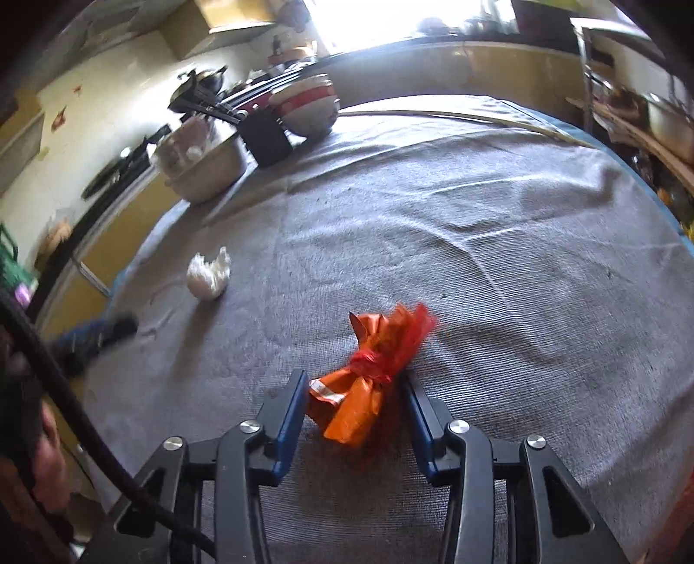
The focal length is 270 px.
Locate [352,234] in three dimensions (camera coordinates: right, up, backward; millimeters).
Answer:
(1, 58, -210)

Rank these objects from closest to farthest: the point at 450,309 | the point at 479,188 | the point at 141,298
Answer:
the point at 450,309, the point at 479,188, the point at 141,298

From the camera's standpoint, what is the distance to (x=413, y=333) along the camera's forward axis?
0.112 m

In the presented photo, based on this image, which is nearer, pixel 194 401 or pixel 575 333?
pixel 575 333

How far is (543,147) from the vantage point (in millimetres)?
209

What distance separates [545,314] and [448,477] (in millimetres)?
107

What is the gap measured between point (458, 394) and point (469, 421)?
0.050ft

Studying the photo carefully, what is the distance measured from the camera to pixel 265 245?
24.4 cm

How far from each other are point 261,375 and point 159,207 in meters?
0.676

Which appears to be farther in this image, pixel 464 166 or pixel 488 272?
pixel 464 166

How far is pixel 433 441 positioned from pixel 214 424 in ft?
0.472

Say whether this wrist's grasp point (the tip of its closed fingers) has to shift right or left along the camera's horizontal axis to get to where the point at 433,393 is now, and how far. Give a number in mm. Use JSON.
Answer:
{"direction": "right", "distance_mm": 39}

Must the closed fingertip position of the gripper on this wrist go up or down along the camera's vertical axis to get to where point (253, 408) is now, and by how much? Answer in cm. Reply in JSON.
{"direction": "down", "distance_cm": 2.6}

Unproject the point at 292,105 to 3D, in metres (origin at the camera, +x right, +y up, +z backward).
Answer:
(-0.097, 0.334, -0.346)

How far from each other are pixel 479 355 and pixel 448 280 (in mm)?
52

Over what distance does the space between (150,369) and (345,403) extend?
0.220m

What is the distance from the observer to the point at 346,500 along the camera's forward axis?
10.2 centimetres

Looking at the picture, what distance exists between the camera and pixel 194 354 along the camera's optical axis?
19.3 cm

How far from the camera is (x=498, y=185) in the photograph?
19.2 centimetres

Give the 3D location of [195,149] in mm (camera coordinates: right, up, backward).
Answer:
(-255, 256, -327)

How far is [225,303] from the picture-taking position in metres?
0.214

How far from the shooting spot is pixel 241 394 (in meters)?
0.156

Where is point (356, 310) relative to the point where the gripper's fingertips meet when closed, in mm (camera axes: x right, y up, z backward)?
(2, 33, -35)

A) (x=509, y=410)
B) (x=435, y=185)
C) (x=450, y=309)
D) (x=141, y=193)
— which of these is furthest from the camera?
(x=141, y=193)

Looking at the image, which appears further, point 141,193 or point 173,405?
point 141,193

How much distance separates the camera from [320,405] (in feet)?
0.377

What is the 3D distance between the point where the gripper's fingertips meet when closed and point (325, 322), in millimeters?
49
